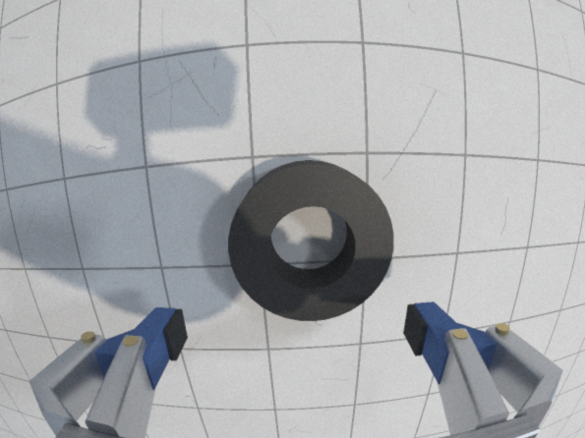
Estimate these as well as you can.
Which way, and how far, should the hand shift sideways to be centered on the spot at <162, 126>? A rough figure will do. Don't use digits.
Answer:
left: fifty-four millimetres
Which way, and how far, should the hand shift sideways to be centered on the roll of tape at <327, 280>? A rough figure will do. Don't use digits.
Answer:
right: thirteen millimetres
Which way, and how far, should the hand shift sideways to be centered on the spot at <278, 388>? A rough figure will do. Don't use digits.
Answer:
left: eight millimetres
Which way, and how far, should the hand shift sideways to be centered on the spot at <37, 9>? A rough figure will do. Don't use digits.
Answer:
left: one hundred twenty-eight millimetres
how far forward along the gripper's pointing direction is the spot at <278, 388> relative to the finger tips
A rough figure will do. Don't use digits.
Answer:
forty millimetres
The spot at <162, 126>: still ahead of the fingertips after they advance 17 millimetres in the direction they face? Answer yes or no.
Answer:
yes
